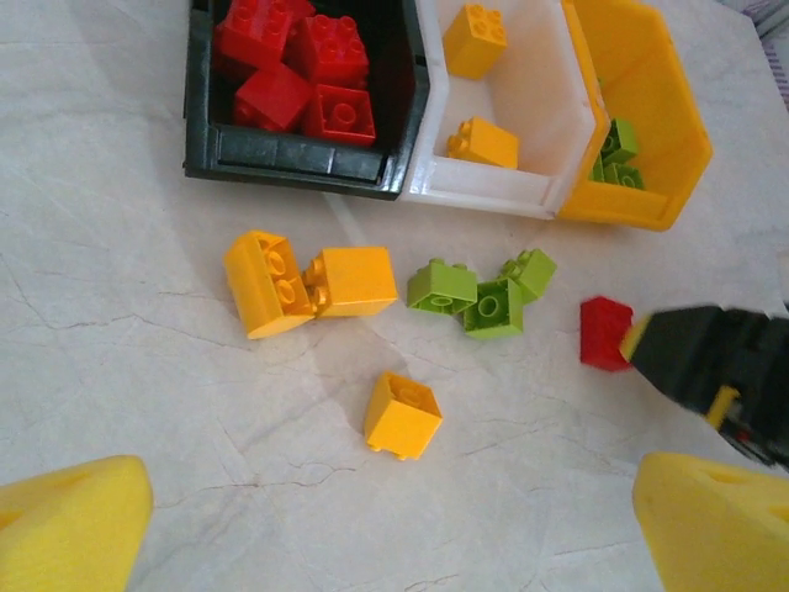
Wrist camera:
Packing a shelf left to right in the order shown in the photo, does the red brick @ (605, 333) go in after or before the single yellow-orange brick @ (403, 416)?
after

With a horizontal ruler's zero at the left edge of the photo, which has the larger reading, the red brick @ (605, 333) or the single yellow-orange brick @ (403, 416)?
the red brick

